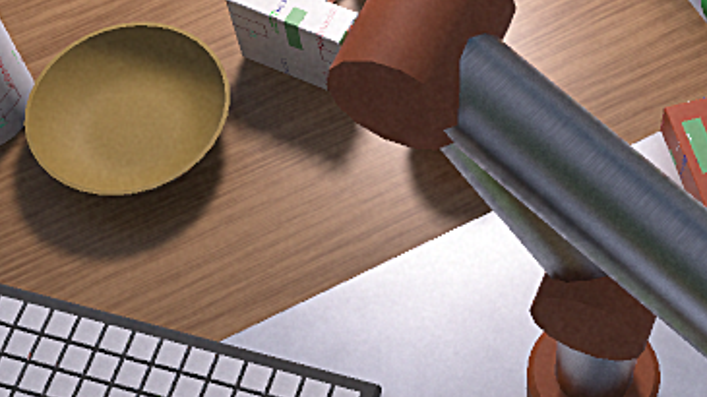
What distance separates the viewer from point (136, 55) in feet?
3.147

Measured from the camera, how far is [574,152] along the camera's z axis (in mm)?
524

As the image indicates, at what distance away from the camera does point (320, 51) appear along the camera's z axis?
2.961 feet

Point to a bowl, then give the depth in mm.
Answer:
(126,109), 950 mm

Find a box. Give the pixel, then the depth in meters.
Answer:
(287, 28), 0.899 meters

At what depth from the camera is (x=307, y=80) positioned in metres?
0.948

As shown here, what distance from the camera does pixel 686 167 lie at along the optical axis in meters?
0.859

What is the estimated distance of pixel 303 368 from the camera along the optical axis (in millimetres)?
828

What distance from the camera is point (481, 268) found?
0.865 metres

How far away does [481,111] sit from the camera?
21.06 inches

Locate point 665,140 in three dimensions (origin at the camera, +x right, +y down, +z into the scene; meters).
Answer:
(0.212, -0.040, 0.895)
